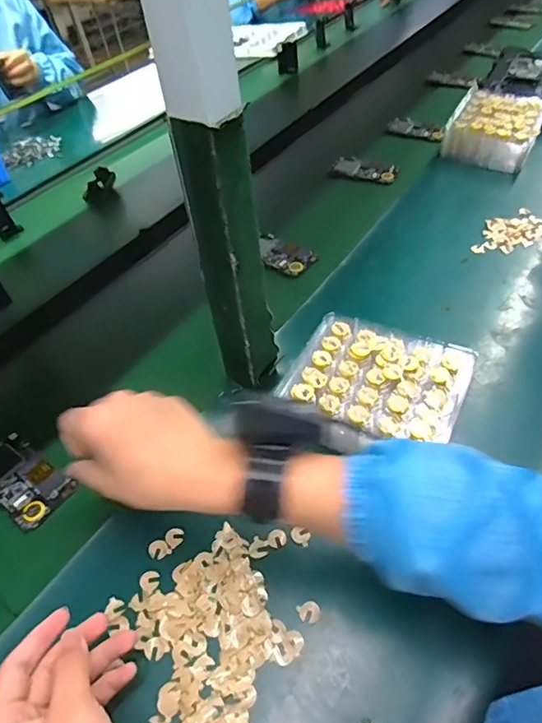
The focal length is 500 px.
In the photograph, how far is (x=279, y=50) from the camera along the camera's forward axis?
4.213 feet

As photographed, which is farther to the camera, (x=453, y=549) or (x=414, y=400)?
(x=414, y=400)

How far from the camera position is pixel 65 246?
92.0cm

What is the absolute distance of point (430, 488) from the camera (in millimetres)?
335

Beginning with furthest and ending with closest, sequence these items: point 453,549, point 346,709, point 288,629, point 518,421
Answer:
point 518,421, point 288,629, point 346,709, point 453,549

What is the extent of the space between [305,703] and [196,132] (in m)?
0.43

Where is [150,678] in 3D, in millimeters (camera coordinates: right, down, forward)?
(-96, 252, 391)

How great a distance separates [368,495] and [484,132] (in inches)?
30.85

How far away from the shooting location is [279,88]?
1.34 metres

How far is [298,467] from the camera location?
0.36 meters

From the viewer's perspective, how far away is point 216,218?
40.5 centimetres

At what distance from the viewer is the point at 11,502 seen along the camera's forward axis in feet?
1.69

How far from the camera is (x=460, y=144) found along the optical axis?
0.90m

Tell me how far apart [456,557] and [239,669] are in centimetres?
19.8

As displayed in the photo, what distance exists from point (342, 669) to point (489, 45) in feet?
5.02

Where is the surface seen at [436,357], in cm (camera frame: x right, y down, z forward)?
(17.4, -0.4, 52.1)

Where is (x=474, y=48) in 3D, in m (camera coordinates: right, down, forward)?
(0.532, -0.816, 1.311)

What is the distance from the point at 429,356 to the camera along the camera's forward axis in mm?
524

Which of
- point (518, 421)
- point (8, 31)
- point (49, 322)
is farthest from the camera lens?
point (8, 31)

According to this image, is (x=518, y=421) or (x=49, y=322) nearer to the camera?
(x=518, y=421)

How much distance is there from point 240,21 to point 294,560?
1.68 m

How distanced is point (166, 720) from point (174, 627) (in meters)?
0.06

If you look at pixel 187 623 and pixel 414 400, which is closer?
pixel 187 623
